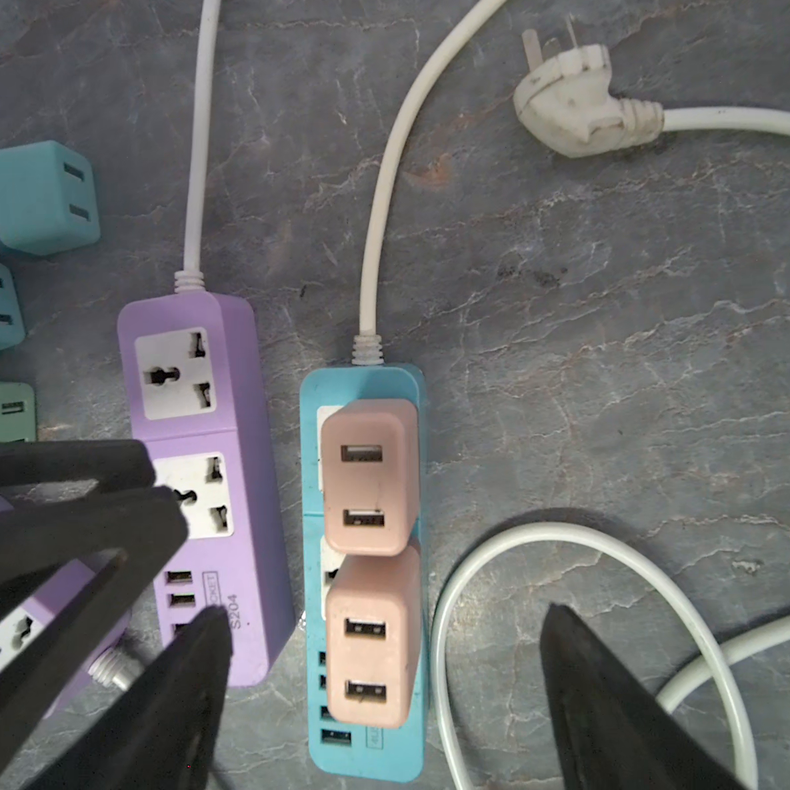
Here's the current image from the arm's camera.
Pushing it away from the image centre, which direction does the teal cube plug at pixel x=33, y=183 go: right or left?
left
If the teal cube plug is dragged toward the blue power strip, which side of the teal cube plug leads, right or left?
right
